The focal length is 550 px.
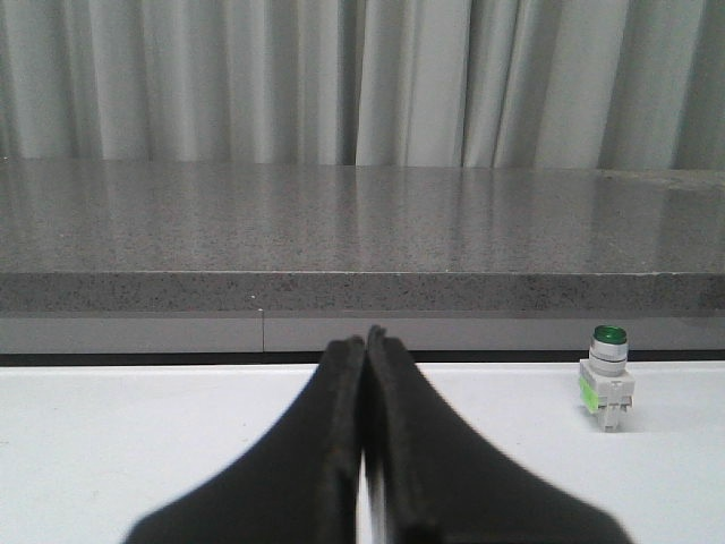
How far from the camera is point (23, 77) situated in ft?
3.43

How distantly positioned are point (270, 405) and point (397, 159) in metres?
0.77

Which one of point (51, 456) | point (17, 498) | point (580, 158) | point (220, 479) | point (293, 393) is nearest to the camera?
point (220, 479)

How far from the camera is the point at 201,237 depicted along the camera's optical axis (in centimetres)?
61.7

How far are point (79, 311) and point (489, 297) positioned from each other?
380 millimetres

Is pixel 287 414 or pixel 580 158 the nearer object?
pixel 287 414

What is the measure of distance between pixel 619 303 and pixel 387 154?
69.7 centimetres

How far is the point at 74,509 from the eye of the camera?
1.181 feet

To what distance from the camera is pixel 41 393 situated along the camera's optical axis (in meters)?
0.48

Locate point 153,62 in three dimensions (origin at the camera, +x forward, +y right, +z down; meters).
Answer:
(1.090, -0.409, -0.358)

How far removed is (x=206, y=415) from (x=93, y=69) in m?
0.85

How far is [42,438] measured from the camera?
426 millimetres

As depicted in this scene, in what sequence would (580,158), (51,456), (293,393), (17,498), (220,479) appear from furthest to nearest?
(580,158) → (293,393) → (51,456) → (17,498) → (220,479)

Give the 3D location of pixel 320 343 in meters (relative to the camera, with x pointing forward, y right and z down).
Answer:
(0.547, -0.043, 0.096)

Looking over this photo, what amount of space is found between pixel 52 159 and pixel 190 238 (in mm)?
684

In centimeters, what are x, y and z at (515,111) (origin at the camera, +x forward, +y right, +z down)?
(112.5, 30.8, -27.3)

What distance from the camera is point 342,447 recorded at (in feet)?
0.25

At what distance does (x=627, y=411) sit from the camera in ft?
1.57

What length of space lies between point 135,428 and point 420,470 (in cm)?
43.2

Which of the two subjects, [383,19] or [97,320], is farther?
[383,19]

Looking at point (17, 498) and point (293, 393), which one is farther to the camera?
point (293, 393)

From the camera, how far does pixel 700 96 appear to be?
115.9cm

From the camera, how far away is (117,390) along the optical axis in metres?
0.49
